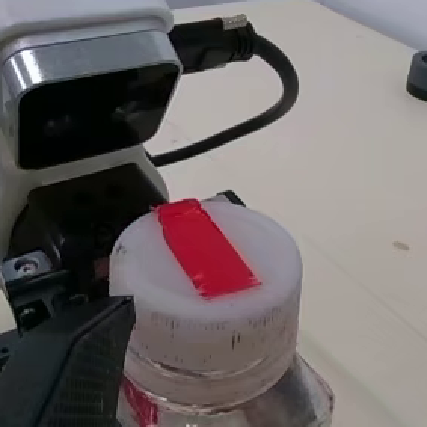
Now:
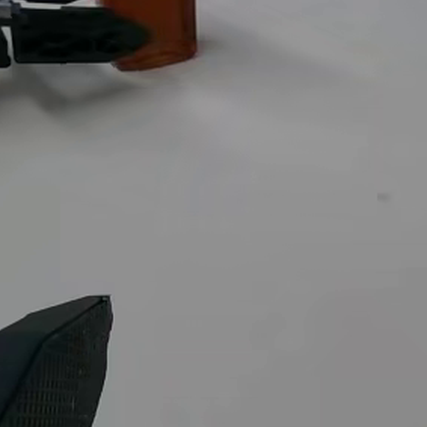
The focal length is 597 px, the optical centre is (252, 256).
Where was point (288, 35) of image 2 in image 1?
[263, 185]
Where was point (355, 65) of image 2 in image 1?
[310, 220]
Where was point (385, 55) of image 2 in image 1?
[337, 214]
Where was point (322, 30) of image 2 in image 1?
[291, 184]
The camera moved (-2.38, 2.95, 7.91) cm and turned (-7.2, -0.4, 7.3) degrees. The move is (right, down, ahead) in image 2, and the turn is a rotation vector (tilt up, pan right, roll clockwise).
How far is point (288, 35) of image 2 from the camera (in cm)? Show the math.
Same point in image 1: (263, 185)
Lens distortion: small
Corrected for the turn = (263, 185) rotated by (7.2, 0.4, -7.3) degrees = (253, 106)
Parallax in y = 106 - 35 = 71 px
Pixels from centre = 106 - 256 = -150 px
Depth = (focal length × move down - pixels from centre × move ahead) / parallax = (597 × 2.95 - (-150) × 7.91) / 71 = (1761.15 - (-1186.5)) / 71 = 2947.65 / 71 = 41.5 cm
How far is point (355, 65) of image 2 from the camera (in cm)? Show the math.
Same point in image 1: (310, 220)
Lens distortion: small
Corrected for the turn = (310, 220) rotated by (7.2, 0.4, -7.3) degrees = (305, 136)
Parallax in y = 136 - 65 = 71 px
Pixels from centre = 136 - 256 = -120 px
Depth = (focal length × move down - pixels from centre × move ahead) / parallax = (597 × 2.95 - (-120) × 7.91) / 71 = (1761.15 - (-949.2)) / 71 = 2710.35 / 71 = 38.2 cm
